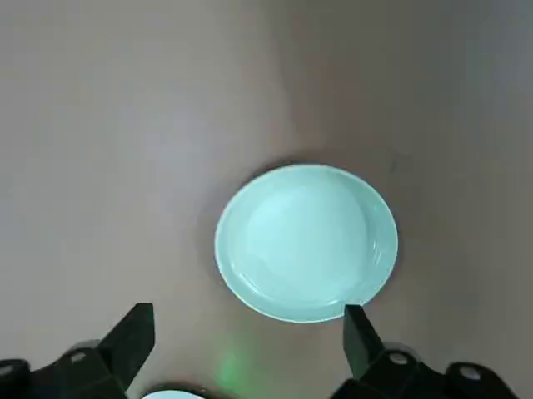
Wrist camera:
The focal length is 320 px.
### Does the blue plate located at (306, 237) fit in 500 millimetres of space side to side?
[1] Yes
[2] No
[1] Yes

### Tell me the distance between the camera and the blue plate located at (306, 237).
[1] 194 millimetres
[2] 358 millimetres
[2] 358 millimetres

